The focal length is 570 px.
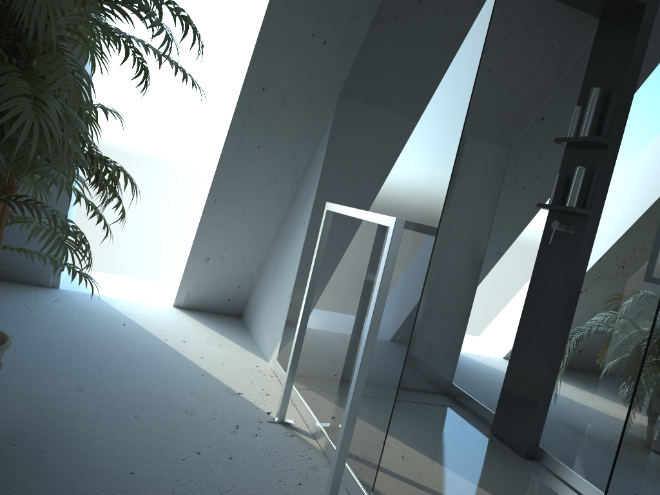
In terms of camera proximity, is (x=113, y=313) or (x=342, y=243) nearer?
(x=342, y=243)

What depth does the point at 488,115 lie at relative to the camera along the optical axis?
2.87 metres

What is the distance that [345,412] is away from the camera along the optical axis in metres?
1.61

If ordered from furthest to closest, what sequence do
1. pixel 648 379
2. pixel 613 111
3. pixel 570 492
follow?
1. pixel 613 111
2. pixel 570 492
3. pixel 648 379

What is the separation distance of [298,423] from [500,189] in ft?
5.42

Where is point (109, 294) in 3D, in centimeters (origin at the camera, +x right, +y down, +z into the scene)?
(-136, 29, 351)

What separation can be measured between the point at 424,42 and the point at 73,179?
1.21m

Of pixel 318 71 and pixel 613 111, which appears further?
pixel 318 71

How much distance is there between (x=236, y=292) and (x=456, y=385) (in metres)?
1.44

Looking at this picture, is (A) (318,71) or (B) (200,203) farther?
(B) (200,203)

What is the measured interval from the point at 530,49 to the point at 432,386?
1.77 metres

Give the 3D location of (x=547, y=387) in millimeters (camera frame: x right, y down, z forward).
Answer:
(917, 588, 2408)

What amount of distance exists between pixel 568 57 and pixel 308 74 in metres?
1.23

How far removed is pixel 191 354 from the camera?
276cm

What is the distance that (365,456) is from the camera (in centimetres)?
172

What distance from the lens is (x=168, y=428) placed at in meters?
1.92

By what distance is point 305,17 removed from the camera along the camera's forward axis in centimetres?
243

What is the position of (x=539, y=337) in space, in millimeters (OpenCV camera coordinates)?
(908, 390, 2480)

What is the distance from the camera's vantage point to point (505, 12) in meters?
2.51

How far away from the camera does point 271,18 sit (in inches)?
95.0

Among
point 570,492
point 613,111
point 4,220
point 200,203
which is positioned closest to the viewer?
point 4,220

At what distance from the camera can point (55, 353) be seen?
2.35 m

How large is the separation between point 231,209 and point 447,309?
1.28 metres
